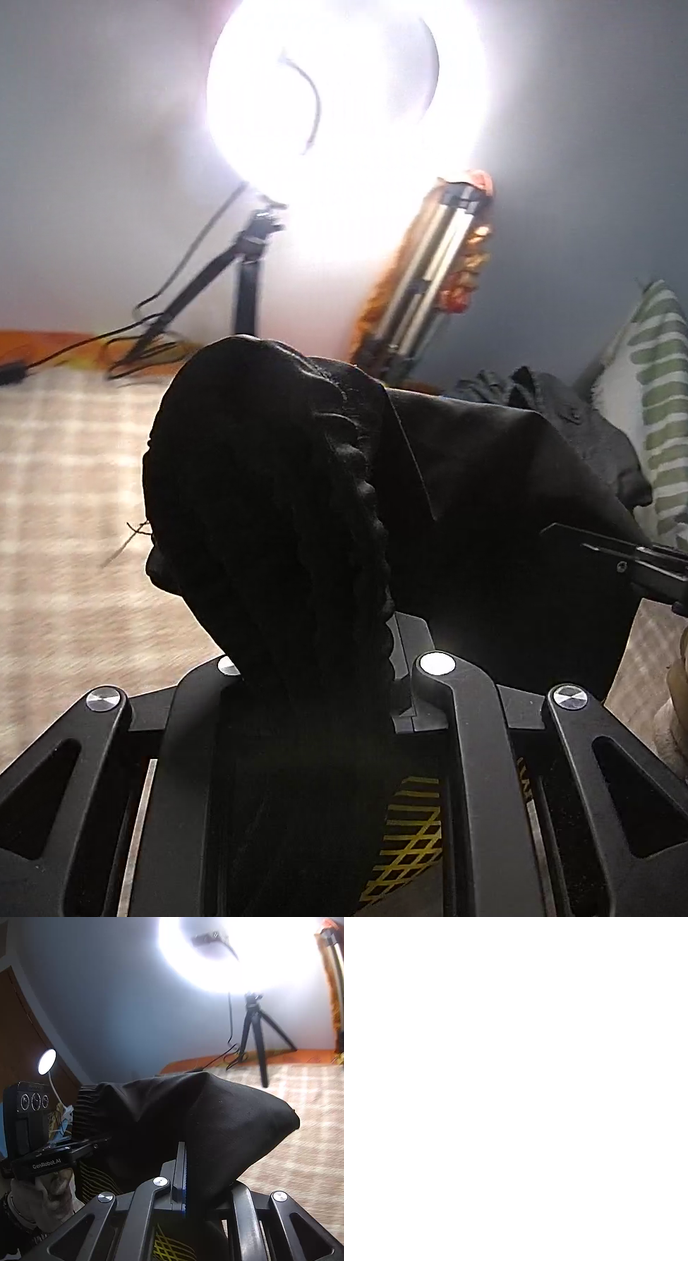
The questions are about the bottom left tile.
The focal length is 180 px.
- camera distance the black tripod near [259, 1030] minus the pants near [216, 1119]: 22.2 centimeters.
- true distance the spot at pixel [154, 980] to the black tripod near [259, 1030]: 38.6 centimeters.
- true distance the spot at pixel [302, 1180] to the pants near [216, 1119]: 18.9 centimeters.
- Euclidean distance the spot at pixel [286, 1182] to the spot at pixel [312, 1018]: 37.2 centimeters.
- the spot at pixel [273, 1041] depth estimate: 42.1 centimeters.
- sensor-to-spot at pixel [206, 1036] distance: 55.8 centimeters.
- depth to the spot at pixel [286, 1144]: 22.2 centimeters.
- the spot at pixel [302, 1180] vs the spot at pixel [312, 1018] nearer: The spot at pixel [302, 1180].
